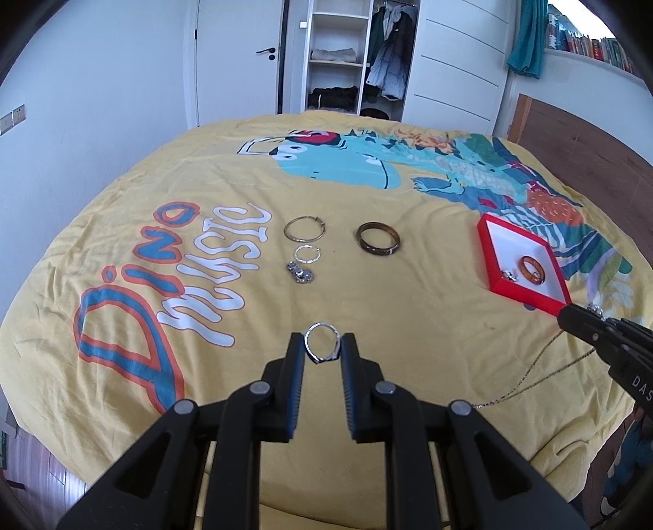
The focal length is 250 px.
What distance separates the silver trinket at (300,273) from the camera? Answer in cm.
Around 34.5 centimetres.
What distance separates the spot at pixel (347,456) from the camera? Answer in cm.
Around 18.2 centimetres.
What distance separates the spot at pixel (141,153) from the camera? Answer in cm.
Around 132.6 centimetres.
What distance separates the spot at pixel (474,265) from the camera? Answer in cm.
Around 39.0 centimetres.
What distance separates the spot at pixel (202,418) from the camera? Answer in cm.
Around 6.3 centimetres.
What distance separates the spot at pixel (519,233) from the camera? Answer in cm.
Around 44.4 centimetres.
